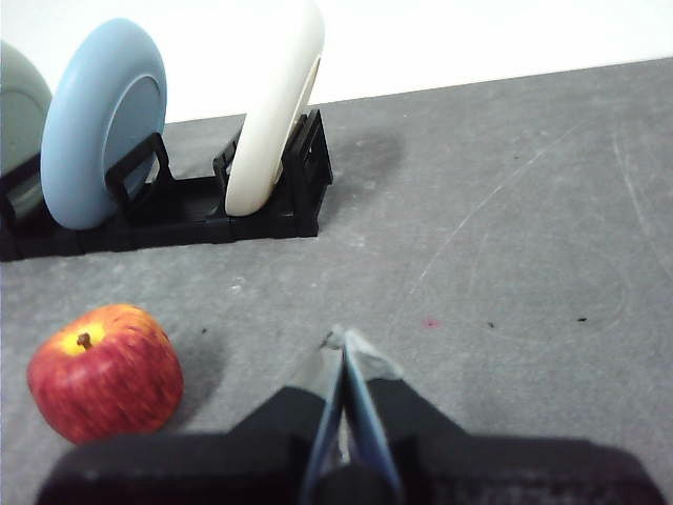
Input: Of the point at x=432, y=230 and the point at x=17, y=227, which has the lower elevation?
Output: the point at x=432, y=230
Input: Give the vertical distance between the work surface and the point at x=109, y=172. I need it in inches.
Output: about 3.0 inches
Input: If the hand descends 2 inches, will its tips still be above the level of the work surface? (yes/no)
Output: yes
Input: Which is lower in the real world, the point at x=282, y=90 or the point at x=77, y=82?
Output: the point at x=282, y=90
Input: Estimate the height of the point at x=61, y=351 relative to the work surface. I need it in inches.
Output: about 2.4 inches
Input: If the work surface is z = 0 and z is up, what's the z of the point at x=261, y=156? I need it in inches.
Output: about 3.6 inches
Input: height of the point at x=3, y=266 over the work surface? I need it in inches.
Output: about 0.0 inches
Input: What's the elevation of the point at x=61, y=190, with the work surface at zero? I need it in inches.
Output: about 3.2 inches
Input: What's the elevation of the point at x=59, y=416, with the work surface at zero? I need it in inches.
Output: about 1.8 inches
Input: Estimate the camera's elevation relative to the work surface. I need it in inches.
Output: about 8.4 inches
